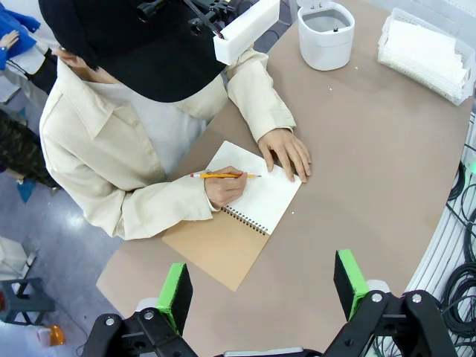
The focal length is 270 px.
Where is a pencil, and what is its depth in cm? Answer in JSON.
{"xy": [227, 176], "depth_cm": 54.4}
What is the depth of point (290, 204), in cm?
56.3
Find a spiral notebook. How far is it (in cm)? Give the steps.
Pixel: (224, 245)
Endpoints: (198, 266), (264, 161)
Size in pixels = √((264 - 198)² + (266 - 161)²) = 124 px
Actual size ≈ 27.6 cm
Depth = focal length · actual size / size in pixels = 270 · 27.6 / 124 = 60.1 cm
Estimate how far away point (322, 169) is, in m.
0.570
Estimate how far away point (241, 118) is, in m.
0.649
